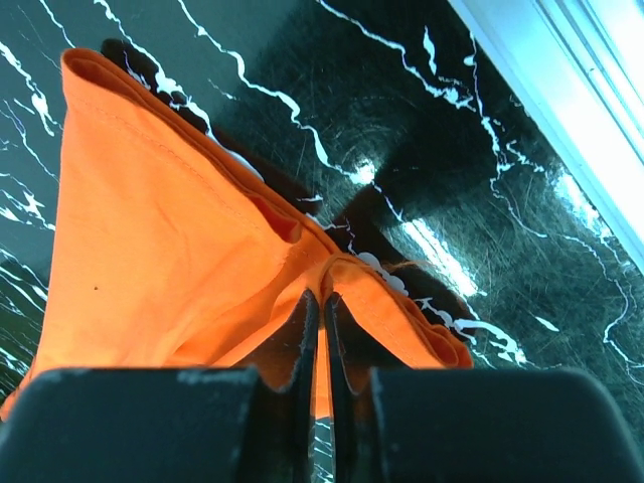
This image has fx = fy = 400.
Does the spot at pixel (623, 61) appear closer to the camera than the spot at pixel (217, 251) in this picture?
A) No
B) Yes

B) Yes

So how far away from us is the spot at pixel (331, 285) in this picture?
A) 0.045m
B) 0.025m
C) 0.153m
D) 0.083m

C) 0.153m

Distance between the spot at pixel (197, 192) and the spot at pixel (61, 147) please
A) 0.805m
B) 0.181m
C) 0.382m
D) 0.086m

D) 0.086m

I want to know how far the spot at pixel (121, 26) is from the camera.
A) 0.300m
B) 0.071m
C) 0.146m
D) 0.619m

C) 0.146m

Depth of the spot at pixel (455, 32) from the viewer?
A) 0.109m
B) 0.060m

A) 0.109m

